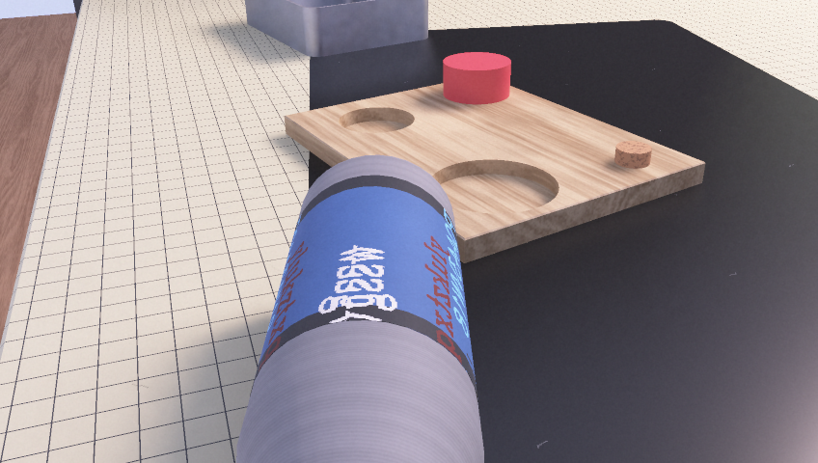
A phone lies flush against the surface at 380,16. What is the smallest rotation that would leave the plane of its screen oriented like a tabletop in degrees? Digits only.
90
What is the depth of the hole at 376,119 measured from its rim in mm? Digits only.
7
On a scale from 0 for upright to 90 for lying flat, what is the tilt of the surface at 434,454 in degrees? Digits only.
39
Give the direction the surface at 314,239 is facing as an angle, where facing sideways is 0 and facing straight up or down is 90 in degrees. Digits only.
58
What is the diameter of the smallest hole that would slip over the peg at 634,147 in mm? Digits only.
14
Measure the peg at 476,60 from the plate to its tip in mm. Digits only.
17
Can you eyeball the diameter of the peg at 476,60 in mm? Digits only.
35
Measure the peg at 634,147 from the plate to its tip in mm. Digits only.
6
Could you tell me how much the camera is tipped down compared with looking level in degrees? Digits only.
28
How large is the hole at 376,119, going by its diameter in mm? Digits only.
37
